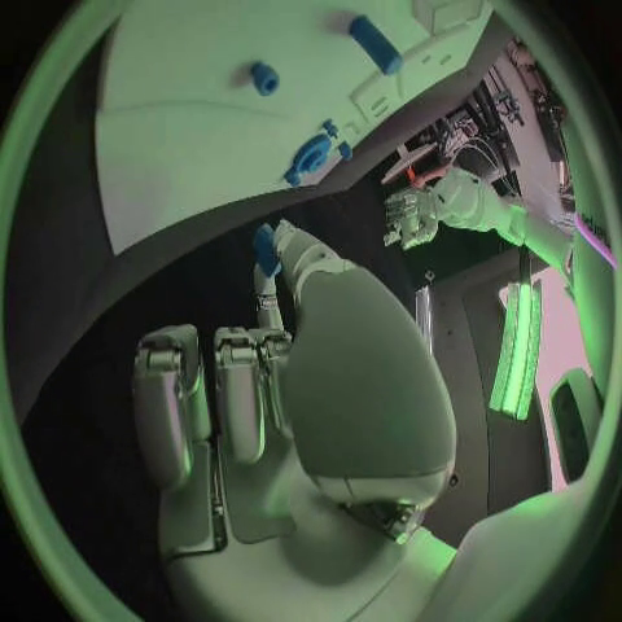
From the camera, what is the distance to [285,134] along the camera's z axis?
0.478 feet

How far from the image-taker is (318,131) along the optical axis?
173 millimetres

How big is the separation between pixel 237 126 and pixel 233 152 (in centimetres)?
2.7

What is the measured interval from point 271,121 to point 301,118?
39 millimetres

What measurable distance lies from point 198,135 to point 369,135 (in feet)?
1.104

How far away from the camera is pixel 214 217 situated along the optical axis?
0.669ft

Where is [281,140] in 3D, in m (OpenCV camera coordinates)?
(-0.026, -0.147, 0.152)

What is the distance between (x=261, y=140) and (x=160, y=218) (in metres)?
0.110

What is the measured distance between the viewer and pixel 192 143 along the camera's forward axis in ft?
0.273

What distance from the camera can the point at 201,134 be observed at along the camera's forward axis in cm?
8.3

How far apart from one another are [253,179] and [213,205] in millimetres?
55

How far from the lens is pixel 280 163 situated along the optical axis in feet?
0.636

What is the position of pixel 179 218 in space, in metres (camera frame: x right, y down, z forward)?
(-0.131, -0.077, 0.143)

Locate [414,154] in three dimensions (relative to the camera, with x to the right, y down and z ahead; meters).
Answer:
(0.912, -1.064, 1.083)

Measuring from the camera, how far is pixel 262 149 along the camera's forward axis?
147 millimetres

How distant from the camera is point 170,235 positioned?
0.500ft

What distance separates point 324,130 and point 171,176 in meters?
0.184

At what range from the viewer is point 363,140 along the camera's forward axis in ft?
0.921
